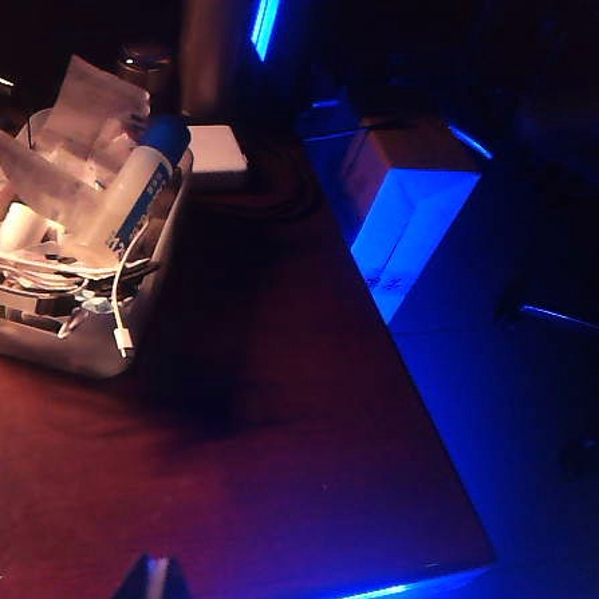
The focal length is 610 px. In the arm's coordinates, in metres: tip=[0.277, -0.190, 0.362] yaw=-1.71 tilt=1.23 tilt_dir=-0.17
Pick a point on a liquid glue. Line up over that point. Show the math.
Liquid glue: at (145, 186)
Spot straight below the gripper: below the image
Gap right in the image ≈ -0.033 m
Gap up in the image ≈ 0.383 m
Image right, in the arm's axes = (cos(yaw), sin(yaw)) = (cos(-1.71), sin(-1.71)) = (-0.139, -0.990)
Image up, in the arm's axes = (-sin(yaw), cos(yaw)) = (0.990, -0.139)
Move = gap right × image right + gap up × image up = -0.033 × (-0.139, -0.990) + 0.383 × (0.990, -0.139) = (0.384, -0.021) m
Target = tip + move = (0.277, -0.190) + (0.384, -0.021) = (0.661, -0.211) m
Length of the move = √(0.384² + (-0.021)²) = 0.385 m
Already lined up (within 0.02 m)? 0.385 ≥ 0.02, so no
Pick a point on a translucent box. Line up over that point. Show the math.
Translucent box: at (42, 335)
Spot straight below the gripper: below the image
Gap right in the image ≈ -0.098 m
Gap up in the image ≈ 0.258 m
Image right, in the arm's axes = (cos(yaw), sin(yaw)) = (cos(-1.71), sin(-1.71)) = (-0.139, -0.990)
Image up, in the arm's axes = (-sin(yaw), cos(yaw)) = (0.990, -0.139)
Move = gap right × image right + gap up × image up = -0.098 × (-0.139, -0.990) + 0.258 × (0.990, -0.139) = (0.269, 0.061) m
Target = tip + move = (0.277, -0.190) + (0.269, 0.061) = (0.546, -0.129) m
Length of the move = √(0.269² + 0.061²) = 0.276 m
Already lined up (within 0.02 m)? 0.276 ≥ 0.02, so no
